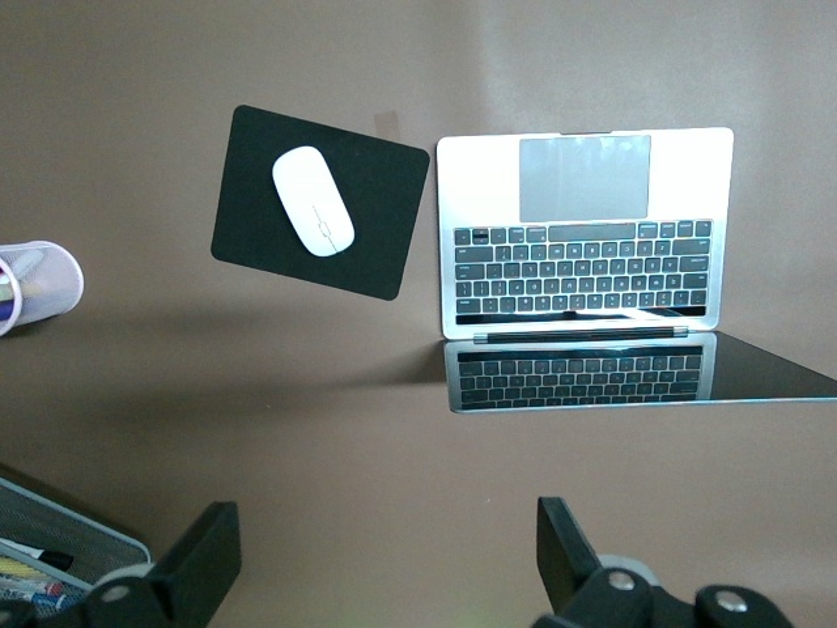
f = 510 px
**Which way should the camera pan to push the keyboard at <547, 268> out of the frame as quickly as possible: left or right?**
Left.

**Is it true that the laptop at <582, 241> is anywhere but the right half of the image?**
No.

